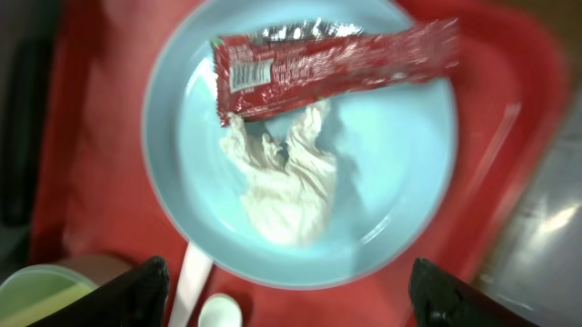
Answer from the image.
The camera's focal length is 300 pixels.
Query: L/R offset to the plate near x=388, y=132 from the tips in cm? Answer in JSON. Positive means right.
Result: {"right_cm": 5.9}
Query: L/R offset to the red wrapper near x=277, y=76 from the tips in cm? Answer in JSON. Use signs: + is right.
Result: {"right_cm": -0.6}
Query: how much further forward from fingertips to the red wrapper
Give it in cm. Answer in JSON.
Result: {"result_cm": 9.9}
Query: Hand frame: the red wrapper's up/down offset from the tool axis in cm? Answer in JSON. Use signs: + is down.
Result: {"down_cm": -4.6}
Query: Determine the vertical component, in the gripper camera image, of the plate's offset from the gripper's pointing line. Give it in cm. Answer in JSON. Count down as positive.
Result: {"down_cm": -1.5}
